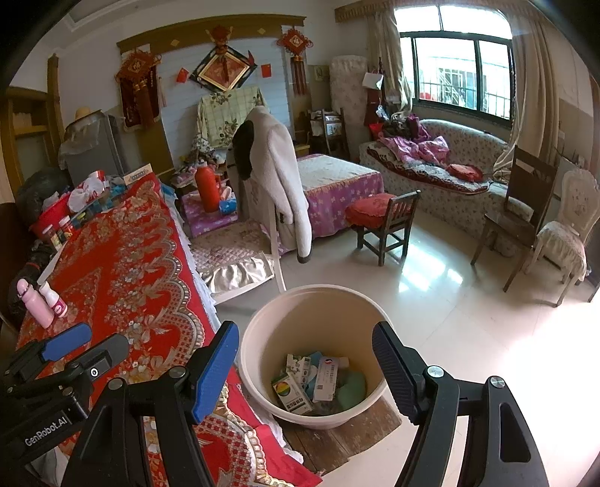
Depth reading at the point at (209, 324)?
0.38 meters
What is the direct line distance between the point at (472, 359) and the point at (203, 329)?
1.25 meters
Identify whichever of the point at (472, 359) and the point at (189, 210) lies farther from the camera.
the point at (189, 210)
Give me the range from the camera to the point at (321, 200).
1.58 meters
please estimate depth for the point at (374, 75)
2.17 meters
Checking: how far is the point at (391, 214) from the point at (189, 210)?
1.38 meters
